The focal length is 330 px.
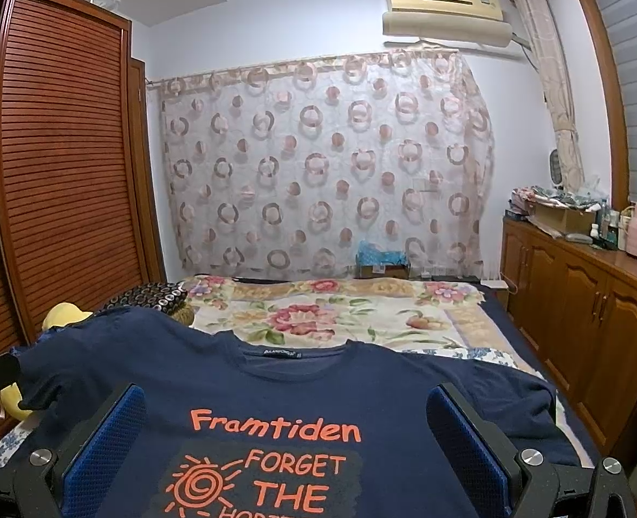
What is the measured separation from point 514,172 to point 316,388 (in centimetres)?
214.9

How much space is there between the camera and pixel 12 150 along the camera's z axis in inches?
26.11

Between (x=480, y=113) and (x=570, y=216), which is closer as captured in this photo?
(x=570, y=216)

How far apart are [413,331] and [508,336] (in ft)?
1.131

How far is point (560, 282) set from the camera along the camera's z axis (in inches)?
52.45

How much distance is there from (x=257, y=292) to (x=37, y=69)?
51.69 inches

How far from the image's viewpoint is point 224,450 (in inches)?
11.37

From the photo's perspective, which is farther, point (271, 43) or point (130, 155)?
point (271, 43)

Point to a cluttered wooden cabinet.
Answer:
[614, 300]

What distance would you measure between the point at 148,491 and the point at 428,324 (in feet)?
3.474

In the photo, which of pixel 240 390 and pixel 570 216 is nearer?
pixel 240 390

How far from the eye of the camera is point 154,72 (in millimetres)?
2052

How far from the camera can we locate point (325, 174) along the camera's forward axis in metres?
2.107

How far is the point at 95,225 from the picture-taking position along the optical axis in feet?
3.540

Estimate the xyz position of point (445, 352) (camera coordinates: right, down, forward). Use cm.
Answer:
(37.6, 26.5, 91.9)

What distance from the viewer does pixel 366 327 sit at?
3.734 feet

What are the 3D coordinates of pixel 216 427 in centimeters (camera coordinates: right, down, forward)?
(-10.8, 18.0, 32.3)

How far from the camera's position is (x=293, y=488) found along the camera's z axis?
9.55 inches
